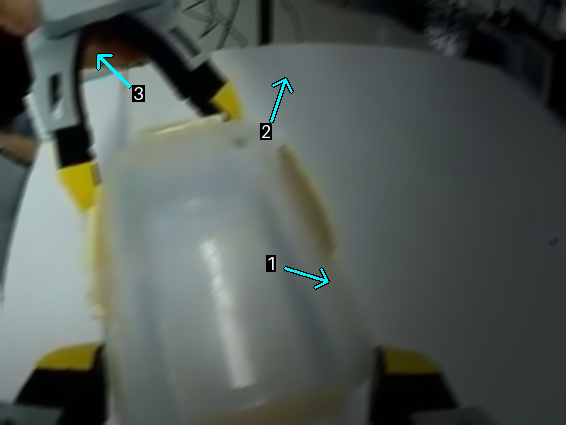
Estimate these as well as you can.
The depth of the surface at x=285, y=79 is 38.3 cm.
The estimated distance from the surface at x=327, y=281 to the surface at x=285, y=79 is 30.0 cm.
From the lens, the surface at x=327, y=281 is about 20.2 cm away.
